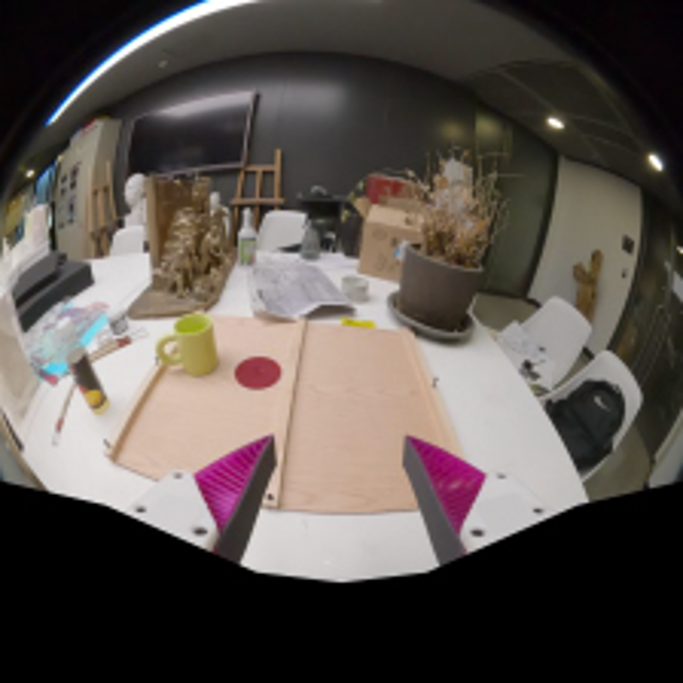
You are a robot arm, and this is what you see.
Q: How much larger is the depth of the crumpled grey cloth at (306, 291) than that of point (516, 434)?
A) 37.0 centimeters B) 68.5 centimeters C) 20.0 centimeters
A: A) 37.0 centimeters
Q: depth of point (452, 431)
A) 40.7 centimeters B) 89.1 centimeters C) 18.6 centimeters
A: A) 40.7 centimeters
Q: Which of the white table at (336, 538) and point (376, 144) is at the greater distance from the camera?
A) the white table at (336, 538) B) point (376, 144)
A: B) point (376, 144)
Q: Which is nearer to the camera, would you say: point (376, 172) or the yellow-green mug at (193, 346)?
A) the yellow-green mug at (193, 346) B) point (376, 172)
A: A) the yellow-green mug at (193, 346)
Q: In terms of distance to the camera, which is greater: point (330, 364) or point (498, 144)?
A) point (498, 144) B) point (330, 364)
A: A) point (498, 144)
